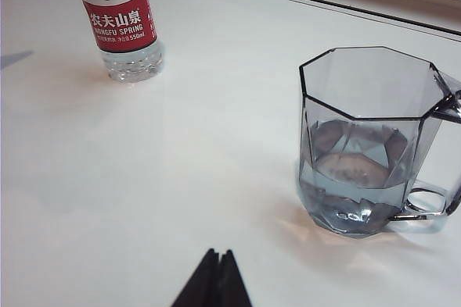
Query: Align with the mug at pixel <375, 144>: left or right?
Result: right
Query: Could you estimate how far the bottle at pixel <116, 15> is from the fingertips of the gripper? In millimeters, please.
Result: 325 mm
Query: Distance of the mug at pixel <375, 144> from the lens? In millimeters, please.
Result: 184 mm
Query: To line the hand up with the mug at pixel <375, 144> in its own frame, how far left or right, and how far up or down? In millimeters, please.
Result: right by 69 mm / down by 22 mm
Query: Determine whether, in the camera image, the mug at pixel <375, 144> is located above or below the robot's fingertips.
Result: above
